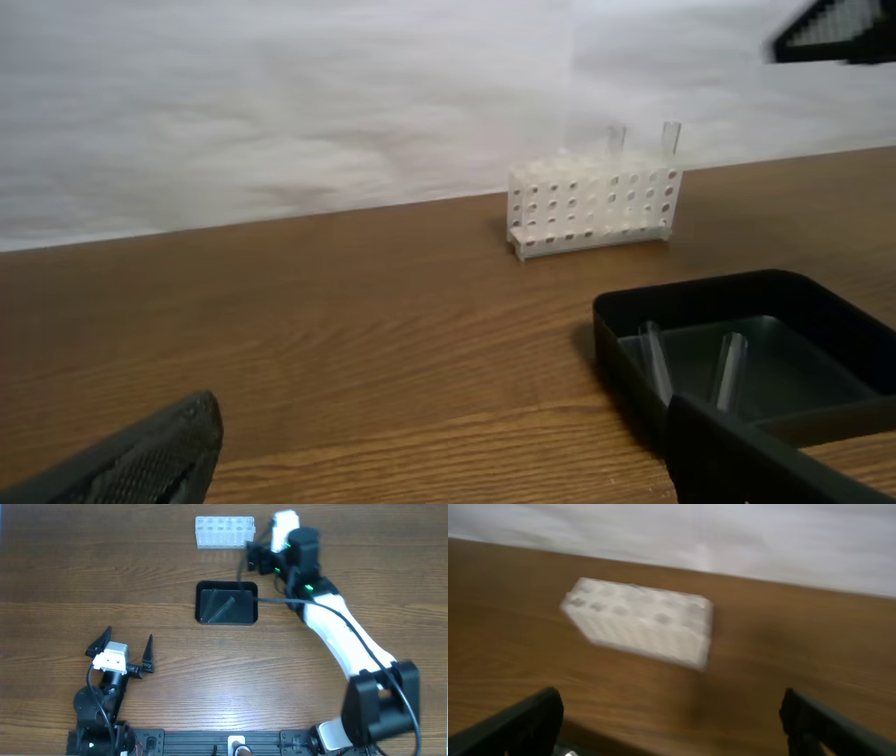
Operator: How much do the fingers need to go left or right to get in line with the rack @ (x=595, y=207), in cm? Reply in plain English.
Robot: 14.0 cm to the right to line up with the rack @ (x=595, y=207).
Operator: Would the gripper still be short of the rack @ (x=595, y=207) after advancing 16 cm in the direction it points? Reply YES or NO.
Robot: YES.
